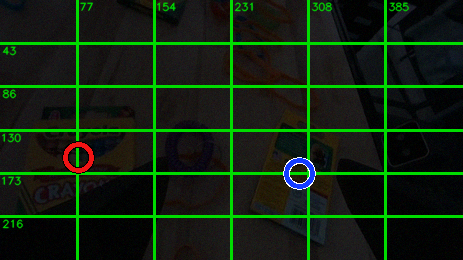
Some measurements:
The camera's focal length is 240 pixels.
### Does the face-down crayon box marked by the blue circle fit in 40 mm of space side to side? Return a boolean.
false

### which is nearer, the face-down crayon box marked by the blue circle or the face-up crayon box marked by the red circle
The face-up crayon box is closest.

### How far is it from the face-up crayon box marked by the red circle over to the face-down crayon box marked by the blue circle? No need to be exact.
190 mm

